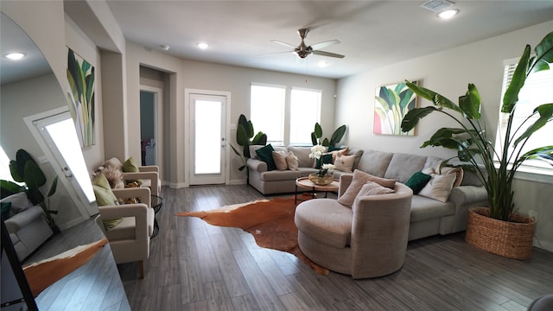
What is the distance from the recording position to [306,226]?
2443mm

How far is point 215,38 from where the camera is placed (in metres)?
3.69

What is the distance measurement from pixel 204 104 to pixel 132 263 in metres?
3.60

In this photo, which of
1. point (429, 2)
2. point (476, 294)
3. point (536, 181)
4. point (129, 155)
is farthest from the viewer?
point (129, 155)

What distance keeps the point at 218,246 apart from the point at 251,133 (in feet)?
10.4

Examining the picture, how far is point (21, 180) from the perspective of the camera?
33.1 inches

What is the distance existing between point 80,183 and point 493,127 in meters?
4.39

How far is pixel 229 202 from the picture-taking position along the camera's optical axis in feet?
14.2

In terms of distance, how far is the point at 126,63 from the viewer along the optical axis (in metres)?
3.94

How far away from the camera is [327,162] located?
543cm

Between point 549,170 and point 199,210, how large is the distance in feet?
14.6

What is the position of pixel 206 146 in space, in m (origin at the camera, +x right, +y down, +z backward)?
(-1.50, -0.19, -5.42)

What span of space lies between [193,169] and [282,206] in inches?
90.0

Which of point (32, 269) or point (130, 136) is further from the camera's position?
point (130, 136)

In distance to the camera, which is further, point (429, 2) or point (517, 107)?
point (517, 107)

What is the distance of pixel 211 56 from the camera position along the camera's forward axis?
471 centimetres

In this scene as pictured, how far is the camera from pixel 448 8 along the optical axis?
2.57 metres

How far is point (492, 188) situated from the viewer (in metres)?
2.91

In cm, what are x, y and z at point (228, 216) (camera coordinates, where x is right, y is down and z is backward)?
(-69, 88, -365)

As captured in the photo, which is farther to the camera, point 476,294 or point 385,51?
point 385,51

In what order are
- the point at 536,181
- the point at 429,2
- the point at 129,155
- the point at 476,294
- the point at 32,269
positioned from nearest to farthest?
the point at 32,269, the point at 476,294, the point at 429,2, the point at 536,181, the point at 129,155

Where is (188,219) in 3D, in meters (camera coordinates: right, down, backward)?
(-1.21, 0.89, -3.49)

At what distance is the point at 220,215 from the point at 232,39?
8.44 ft
